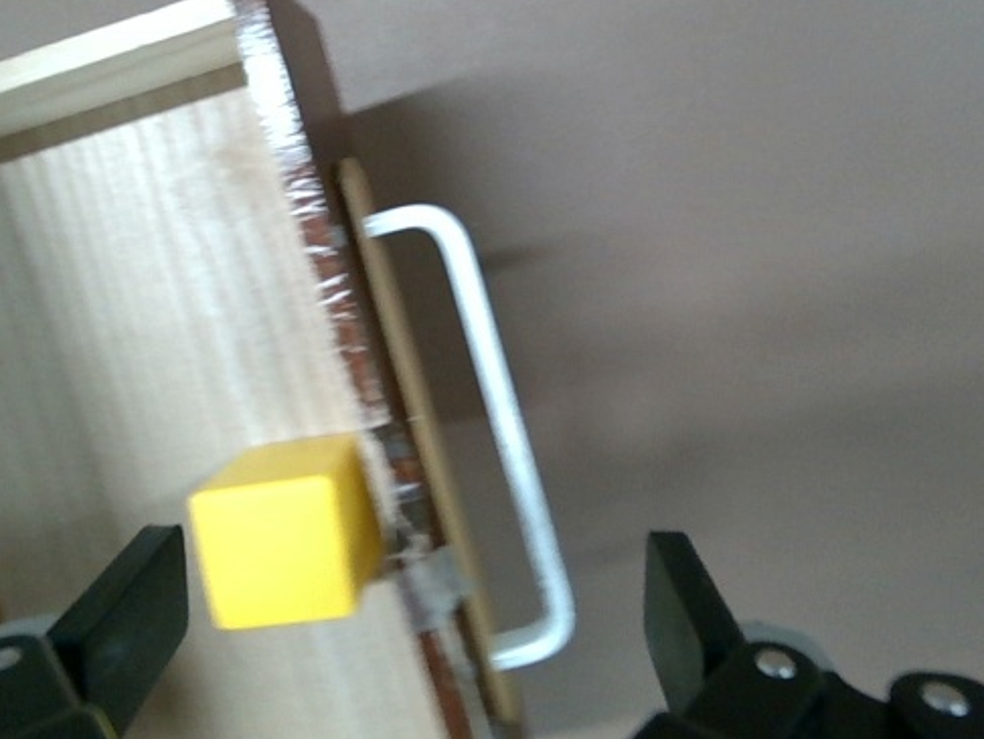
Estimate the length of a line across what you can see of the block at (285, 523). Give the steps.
True size ≈ 6.6 cm
Edge pixels: (269, 444), (305, 622)
Apparent size = √((305 − 269)² + (622 − 444)²) = 182 px
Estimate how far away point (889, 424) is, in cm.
39.6
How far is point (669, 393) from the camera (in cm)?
40.8
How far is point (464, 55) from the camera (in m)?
0.402
